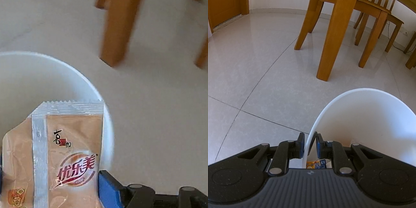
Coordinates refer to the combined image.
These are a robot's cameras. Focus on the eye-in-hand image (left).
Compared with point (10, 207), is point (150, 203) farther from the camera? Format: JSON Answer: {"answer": false}
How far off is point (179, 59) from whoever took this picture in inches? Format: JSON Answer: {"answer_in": 30.2}
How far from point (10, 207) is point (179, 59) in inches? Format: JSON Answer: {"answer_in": 29.7}
